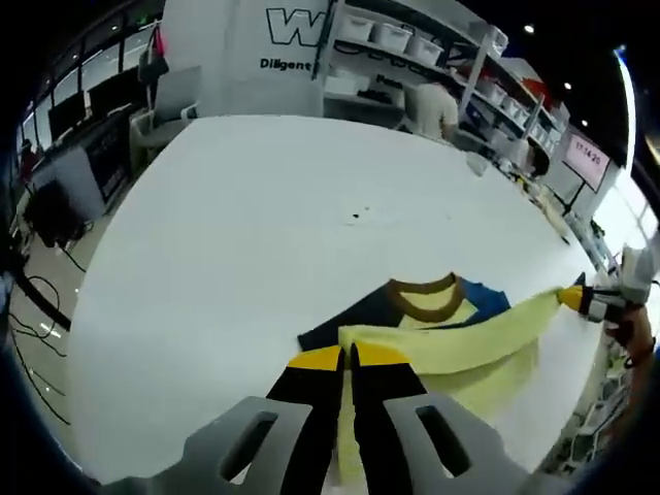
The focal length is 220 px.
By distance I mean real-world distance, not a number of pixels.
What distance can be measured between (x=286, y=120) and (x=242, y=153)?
0.316 metres

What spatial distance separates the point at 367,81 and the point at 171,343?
2399 millimetres

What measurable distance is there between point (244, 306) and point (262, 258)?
0.241 feet

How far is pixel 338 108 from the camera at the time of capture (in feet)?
6.275

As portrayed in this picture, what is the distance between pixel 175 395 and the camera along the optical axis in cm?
14.0

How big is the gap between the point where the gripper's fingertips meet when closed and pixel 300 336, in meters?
0.110

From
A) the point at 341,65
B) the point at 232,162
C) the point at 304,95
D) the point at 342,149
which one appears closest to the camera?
the point at 232,162

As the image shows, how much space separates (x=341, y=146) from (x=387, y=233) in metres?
0.344

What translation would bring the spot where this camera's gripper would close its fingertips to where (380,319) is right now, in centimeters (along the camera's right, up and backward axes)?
(5.6, -3.5, -12.4)

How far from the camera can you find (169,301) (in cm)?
20.6

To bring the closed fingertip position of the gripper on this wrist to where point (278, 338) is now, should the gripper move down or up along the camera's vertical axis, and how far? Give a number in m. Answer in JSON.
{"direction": "down", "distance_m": 0.048}

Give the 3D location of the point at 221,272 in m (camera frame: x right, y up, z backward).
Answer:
(-0.145, -0.032, -0.251)

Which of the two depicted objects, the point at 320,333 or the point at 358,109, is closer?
the point at 320,333

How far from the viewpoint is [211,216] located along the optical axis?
311mm

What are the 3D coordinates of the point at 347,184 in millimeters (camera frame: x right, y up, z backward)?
(25, 131, -440)

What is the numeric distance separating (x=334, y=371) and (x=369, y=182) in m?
0.437

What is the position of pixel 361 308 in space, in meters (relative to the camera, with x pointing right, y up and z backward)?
(0.032, -0.074, -0.254)

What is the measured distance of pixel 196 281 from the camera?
0.770ft

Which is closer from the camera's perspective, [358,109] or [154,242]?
[154,242]

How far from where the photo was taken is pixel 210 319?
0.687 feet

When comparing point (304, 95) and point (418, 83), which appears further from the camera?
point (418, 83)

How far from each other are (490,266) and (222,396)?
1.617 feet

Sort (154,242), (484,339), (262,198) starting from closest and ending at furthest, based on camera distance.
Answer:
(484,339) → (154,242) → (262,198)

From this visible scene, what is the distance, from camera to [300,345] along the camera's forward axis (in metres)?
0.215

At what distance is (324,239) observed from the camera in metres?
0.324

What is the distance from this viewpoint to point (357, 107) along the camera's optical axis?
1.961 m

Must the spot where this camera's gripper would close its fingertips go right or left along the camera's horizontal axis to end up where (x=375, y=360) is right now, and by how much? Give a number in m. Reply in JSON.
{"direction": "right", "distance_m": 0.021}
